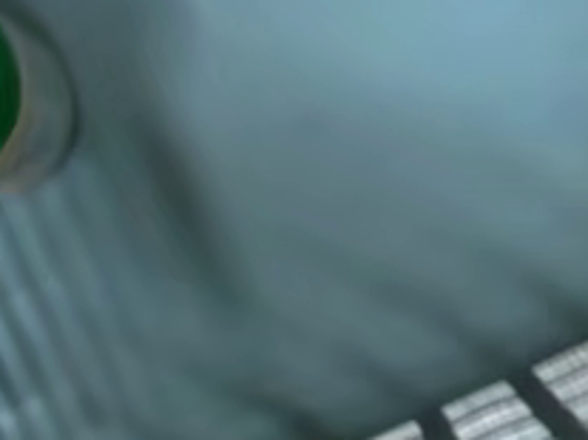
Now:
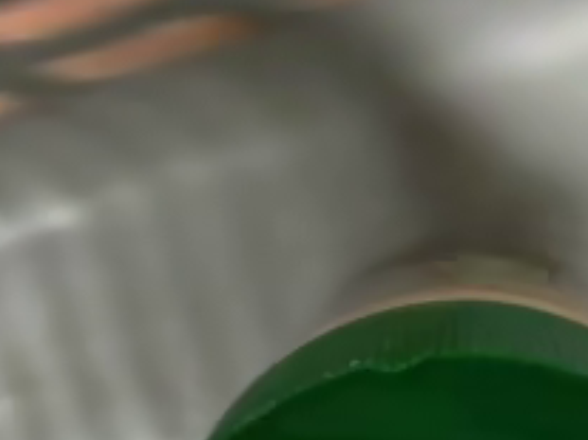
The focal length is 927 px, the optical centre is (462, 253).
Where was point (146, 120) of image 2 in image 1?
out of view
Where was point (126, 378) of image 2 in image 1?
out of view
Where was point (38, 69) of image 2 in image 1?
out of view
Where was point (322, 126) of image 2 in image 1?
out of view
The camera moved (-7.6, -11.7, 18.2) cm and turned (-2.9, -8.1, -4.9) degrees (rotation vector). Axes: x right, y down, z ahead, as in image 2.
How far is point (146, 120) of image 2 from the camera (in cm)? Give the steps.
In image 1: out of view, so can't triangulate
Depth by eye ~ 15.8 cm
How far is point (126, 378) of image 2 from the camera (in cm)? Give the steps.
In image 1: out of view, so can't triangulate
Depth by eye ~ 16.7 cm
